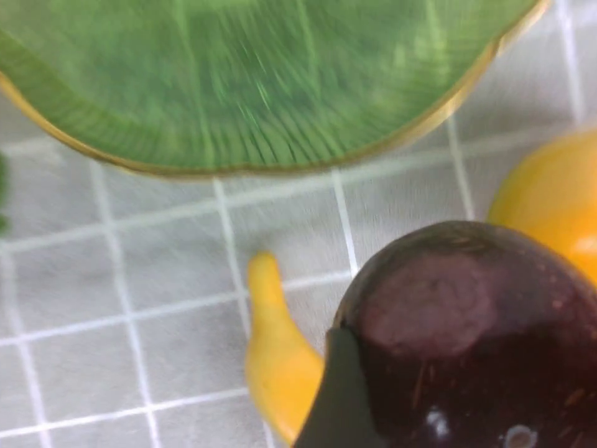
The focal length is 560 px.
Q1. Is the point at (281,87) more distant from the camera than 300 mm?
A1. no

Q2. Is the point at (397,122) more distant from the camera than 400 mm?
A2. no

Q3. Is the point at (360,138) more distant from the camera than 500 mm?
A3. no

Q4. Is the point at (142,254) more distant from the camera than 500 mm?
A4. no

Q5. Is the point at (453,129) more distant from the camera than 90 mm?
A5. yes

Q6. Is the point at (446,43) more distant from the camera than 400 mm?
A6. no

